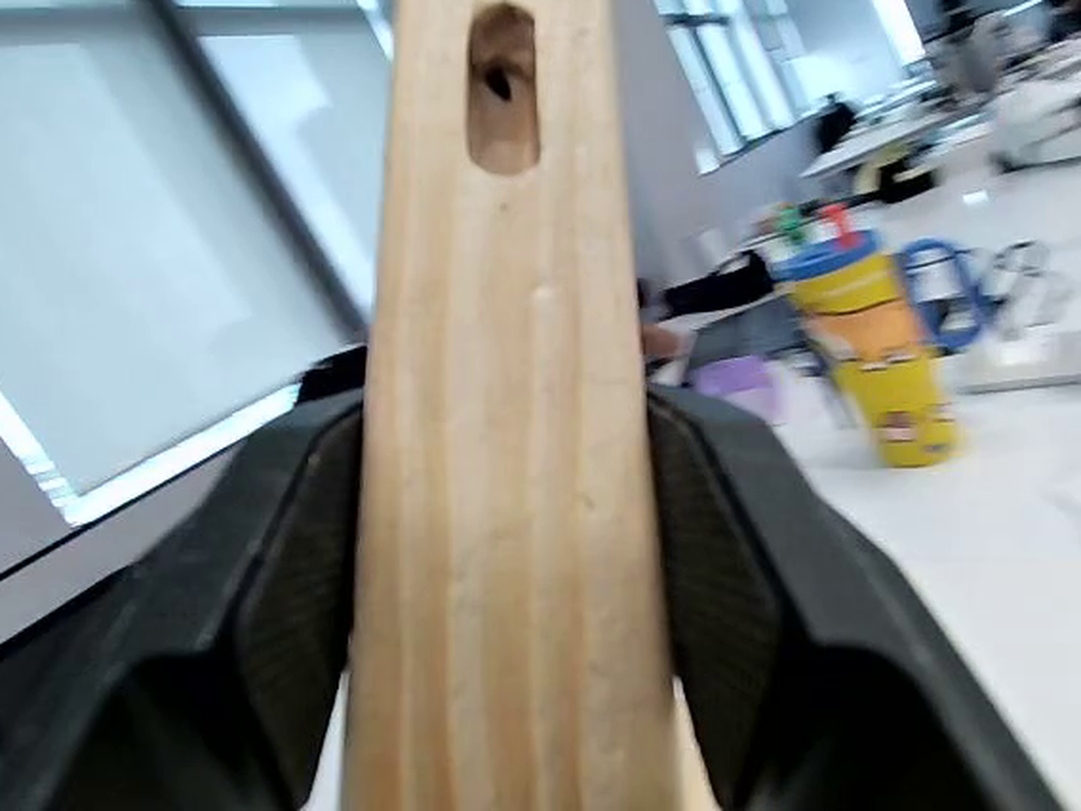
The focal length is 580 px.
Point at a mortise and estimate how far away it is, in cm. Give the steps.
Pixel: (503, 105)
Endpoints: (503, 4), (503, 174)
Span in pixels = 174 - 4 = 170 px
Physical span: about 2.8 cm
Distance from the camera = focal length * physical span / span in pixels = 580 * 2.8 / 170 = 9.6 cm
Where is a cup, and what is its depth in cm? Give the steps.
Pixel: (845, 288)
Endpoints: (822, 243), (936, 463)
Span in pixels = sqrt((936 - 822)^2 + (463 - 243)^2) = 248 px
Physical span: about 21.7 cm
Distance from the camera = focal length * physical span / span in pixels = 580 * 21.7 / 248 = 50.8 cm
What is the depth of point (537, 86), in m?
0.09
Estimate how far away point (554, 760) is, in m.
0.07
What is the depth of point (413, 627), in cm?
7.1
